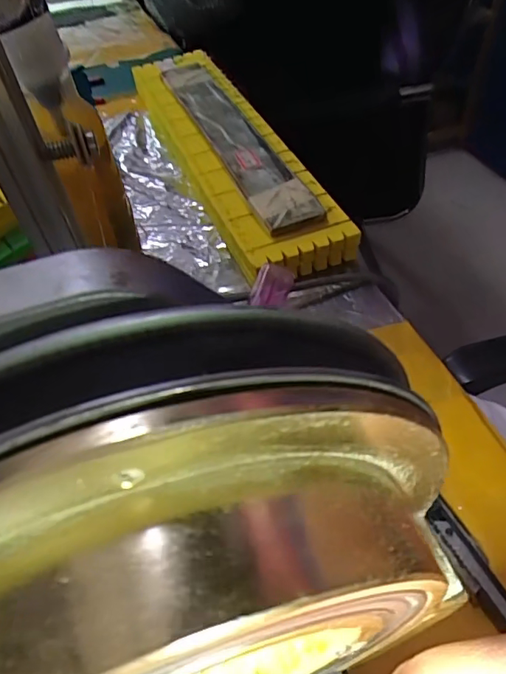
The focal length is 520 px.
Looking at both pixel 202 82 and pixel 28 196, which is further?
pixel 202 82

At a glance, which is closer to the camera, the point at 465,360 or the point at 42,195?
the point at 42,195

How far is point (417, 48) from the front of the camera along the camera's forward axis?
924 mm

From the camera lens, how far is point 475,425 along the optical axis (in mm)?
284

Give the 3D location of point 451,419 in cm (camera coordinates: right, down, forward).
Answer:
(10.9, 4.5, 28.7)

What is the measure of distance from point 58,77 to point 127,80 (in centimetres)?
31.6

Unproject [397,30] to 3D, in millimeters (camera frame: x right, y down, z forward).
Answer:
(235, -496, 846)

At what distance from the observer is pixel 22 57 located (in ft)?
0.91

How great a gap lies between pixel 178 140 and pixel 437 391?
31.3cm

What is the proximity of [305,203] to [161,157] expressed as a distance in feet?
0.60

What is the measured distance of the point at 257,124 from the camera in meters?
0.47

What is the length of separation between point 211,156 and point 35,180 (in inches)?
9.25

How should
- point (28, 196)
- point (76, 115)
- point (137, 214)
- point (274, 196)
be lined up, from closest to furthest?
point (28, 196) < point (76, 115) < point (274, 196) < point (137, 214)

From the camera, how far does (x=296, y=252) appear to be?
36.3cm

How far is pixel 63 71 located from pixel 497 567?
1.111 ft

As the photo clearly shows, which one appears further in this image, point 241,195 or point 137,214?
point 137,214

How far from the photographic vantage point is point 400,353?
0.32m

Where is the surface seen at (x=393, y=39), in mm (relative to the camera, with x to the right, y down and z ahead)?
(231, -490, 860)

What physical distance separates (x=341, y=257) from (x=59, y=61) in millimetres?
214

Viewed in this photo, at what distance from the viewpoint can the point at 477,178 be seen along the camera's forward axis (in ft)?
4.53

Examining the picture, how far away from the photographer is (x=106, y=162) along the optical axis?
33.3cm

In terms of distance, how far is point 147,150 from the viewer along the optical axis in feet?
1.66

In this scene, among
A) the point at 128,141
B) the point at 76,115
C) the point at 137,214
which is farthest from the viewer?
the point at 128,141
